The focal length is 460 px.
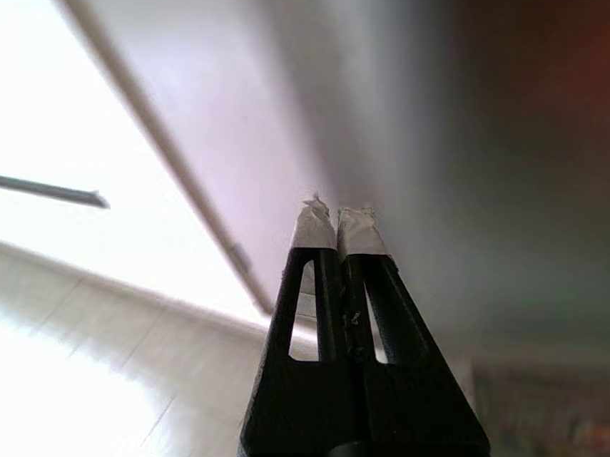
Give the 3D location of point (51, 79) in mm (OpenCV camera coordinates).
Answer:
(-562, -330, 1021)

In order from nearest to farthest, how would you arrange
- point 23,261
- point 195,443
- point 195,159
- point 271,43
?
1. point 271,43
2. point 195,159
3. point 195,443
4. point 23,261

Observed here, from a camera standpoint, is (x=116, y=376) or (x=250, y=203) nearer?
(x=250, y=203)

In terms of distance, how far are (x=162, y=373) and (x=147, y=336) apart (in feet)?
0.666

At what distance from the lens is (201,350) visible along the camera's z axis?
66.56 inches

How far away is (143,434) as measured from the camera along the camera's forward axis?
153.0 cm

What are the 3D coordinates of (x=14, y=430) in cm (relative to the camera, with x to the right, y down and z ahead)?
(-110.7, 77.2, 172.1)

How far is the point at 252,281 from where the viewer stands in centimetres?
133.6

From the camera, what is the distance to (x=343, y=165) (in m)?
0.826

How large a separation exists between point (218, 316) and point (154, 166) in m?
0.742

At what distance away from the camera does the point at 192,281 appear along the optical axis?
153.2 cm

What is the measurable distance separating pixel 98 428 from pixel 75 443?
9.4 centimetres

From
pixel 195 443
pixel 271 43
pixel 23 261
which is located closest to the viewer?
pixel 271 43

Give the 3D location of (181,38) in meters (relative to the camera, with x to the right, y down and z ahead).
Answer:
(-0.207, -0.318, 0.779)

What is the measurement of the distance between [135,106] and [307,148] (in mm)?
405

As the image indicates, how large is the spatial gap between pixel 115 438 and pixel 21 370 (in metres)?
0.676

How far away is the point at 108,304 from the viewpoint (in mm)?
2028

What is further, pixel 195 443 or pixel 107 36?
pixel 195 443

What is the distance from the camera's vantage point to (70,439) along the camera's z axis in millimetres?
1613

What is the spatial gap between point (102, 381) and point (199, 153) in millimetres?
1191

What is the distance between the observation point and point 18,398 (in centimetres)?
182.5

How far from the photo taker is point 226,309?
5.153 ft
